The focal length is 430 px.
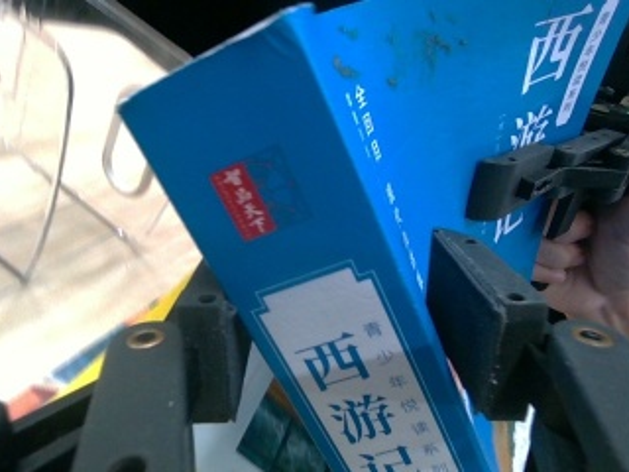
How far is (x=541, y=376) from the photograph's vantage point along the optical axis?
6.9 centimetres

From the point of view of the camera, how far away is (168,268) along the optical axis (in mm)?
326

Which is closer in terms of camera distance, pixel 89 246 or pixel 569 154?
pixel 569 154

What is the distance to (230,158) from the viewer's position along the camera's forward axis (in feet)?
0.217

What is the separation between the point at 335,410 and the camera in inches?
3.52

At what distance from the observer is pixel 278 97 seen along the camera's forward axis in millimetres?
61

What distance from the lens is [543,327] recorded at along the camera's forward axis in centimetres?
7.0

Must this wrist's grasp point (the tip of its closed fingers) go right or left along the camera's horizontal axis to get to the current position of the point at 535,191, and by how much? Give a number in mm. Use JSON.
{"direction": "right", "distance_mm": 77}

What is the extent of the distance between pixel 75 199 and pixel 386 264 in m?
0.319

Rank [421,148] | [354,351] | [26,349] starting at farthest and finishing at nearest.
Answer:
[26,349] → [421,148] → [354,351]

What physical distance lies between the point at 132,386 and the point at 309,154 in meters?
0.043

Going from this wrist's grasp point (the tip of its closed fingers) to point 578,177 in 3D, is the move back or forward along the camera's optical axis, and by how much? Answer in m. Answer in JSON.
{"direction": "forward", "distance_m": 0.058}

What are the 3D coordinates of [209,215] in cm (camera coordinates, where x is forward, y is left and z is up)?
(7.1, 1.8, 0.3)

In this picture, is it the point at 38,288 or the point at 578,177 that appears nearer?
the point at 578,177

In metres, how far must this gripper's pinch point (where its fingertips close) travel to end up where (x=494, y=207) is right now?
0.066

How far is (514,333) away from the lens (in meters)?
0.070

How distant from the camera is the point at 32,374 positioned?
219 mm

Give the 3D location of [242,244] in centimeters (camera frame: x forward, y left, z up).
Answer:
(7.3, 1.2, -0.2)

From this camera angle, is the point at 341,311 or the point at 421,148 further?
the point at 421,148

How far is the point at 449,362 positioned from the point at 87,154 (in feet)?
1.228

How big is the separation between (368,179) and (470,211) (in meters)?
0.097

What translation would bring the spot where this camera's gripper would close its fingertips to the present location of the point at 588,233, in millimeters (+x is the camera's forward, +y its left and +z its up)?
(111, -136, 9)

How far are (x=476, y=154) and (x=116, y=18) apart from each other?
22.1 cm

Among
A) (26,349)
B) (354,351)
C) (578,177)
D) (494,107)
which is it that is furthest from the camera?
(26,349)

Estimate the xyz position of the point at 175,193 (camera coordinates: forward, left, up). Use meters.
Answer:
(0.070, 0.023, 0.007)

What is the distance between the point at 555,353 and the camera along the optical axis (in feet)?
0.214

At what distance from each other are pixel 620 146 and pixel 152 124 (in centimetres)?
18.7
